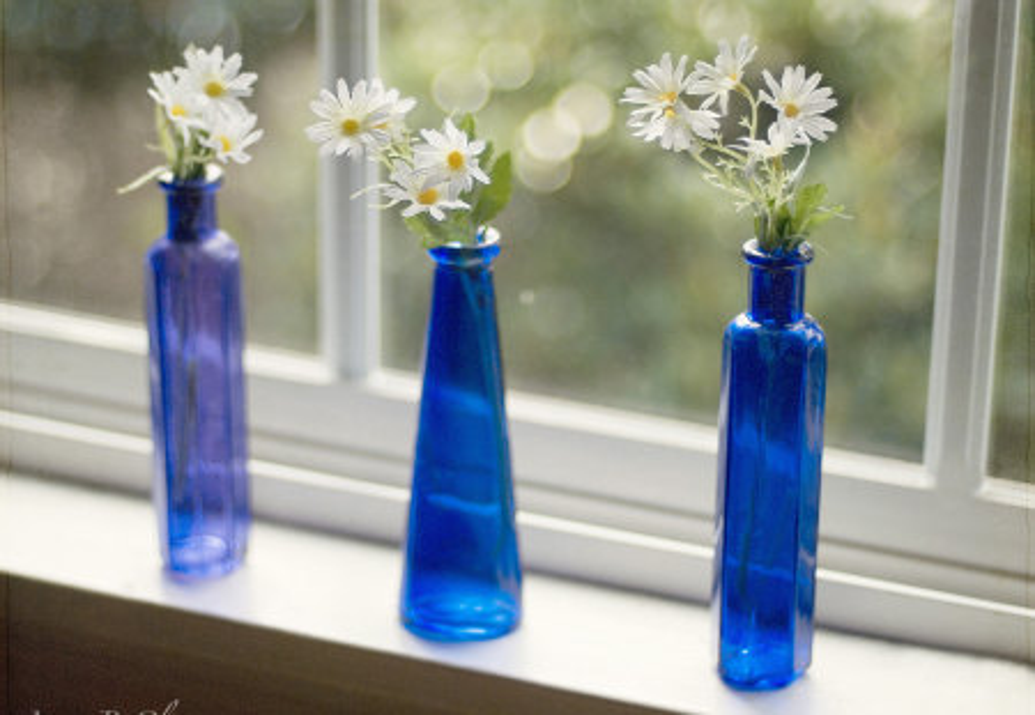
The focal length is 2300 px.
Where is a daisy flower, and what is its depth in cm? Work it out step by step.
Location: (355, 118)
Opposite edges: (307, 134), (410, 100)
Size in pixels = sqrt((410 - 307)^2 + (134 - 100)^2) = 108 px
Physical size: about 4.8 cm
Distance from the camera = focal length * physical size / size in pixels = 2300 * 4.8 / 108 = 102.2 cm
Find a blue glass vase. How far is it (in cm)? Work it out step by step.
Location: (769, 477)
Opposite edges: (760, 688), (778, 256)
Size in pixels = sqrt((778 - 760)^2 + (688 - 256)^2) = 432 px
Physical size: about 18.9 cm
Distance from the camera = focal length * physical size / size in pixels = 2300 * 18.9 / 432 = 100.6 cm
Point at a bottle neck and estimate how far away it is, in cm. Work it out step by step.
Location: (776, 283)
Opposite edges: (776, 256), (778, 323)
Size in pixels = sqrt((778 - 776)^2 + (323 - 256)^2) = 67 px
Physical size: about 2.9 cm
Distance from the camera = focal length * physical size / size in pixels = 2300 * 2.9 / 67 = 99.6 cm
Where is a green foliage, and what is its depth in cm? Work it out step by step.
Location: (493, 191)
Opposite edges: (479, 224), (509, 152)
Size in pixels = sqrt((509 - 479)^2 + (224 - 152)^2) = 78 px
Physical size: about 3.5 cm
Distance from the camera = focal length * physical size / size in pixels = 2300 * 3.5 / 78 = 103.2 cm
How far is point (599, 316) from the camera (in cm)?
115.4
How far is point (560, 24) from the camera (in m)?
1.12
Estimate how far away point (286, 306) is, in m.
1.24
